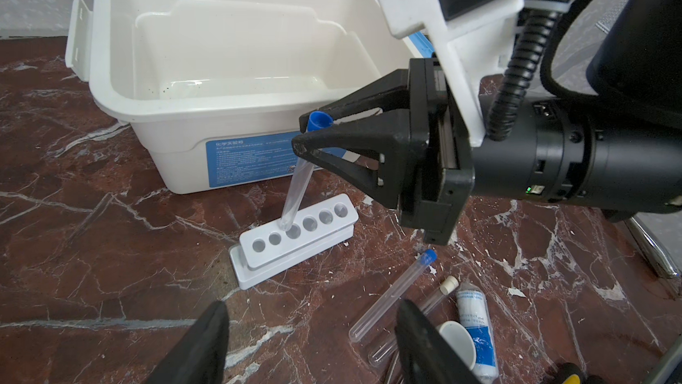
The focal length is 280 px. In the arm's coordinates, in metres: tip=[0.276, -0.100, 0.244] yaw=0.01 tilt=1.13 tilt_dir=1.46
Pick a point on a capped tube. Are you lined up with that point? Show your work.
Capped tube: pixel (295, 178)
Spot straight below the gripper: (252, 362)
Offset right in the picture ≈ 0.010 m
Offset up in the picture ≈ 0.112 m
Picture right, in the arm's axes = (cos(yaw), sin(yaw)) = (cos(0.01), sin(0.01)) = (1.000, 0.010)
Picture up, in the arm's axes = (-sin(yaw), cos(yaw)) = (-0.010, 1.000)
Move = offset right × picture right + offset up × picture up = 0.010 × (1.000, 0.010) + 0.112 × (-0.010, 1.000) = (0.009, 0.112) m
Goal = tip + move = (0.276, -0.100) + (0.009, 0.112) = (0.285, 0.012) m
Distance to move = √(0.009² + 0.112²) = 0.112 m
Lined up (within 0.02 m)? 0.112 ≥ 0.02, so no
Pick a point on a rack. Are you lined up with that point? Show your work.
Rack: pixel (295, 240)
Spot straight below the gripper: (252, 362)
Offset right in the picture ≈ 0.031 m
Offset up in the picture ≈ 0.101 m
Picture right, in the arm's axes = (cos(yaw), sin(yaw)) = (cos(0.01), sin(0.01)) = (1.000, 0.010)
Picture up, in the arm's axes = (-sin(yaw), cos(yaw)) = (-0.010, 1.000)
Move = offset right × picture right + offset up × picture up = 0.031 × (1.000, 0.010) + 0.101 × (-0.010, 1.000) = (0.030, 0.101) m
Goal = tip + move = (0.276, -0.100) + (0.030, 0.101) = (0.306, 0.001) m
Distance to move = √(0.030² + 0.101²) = 0.105 m
Lined up (within 0.02 m)? 0.105 ≥ 0.02, so no
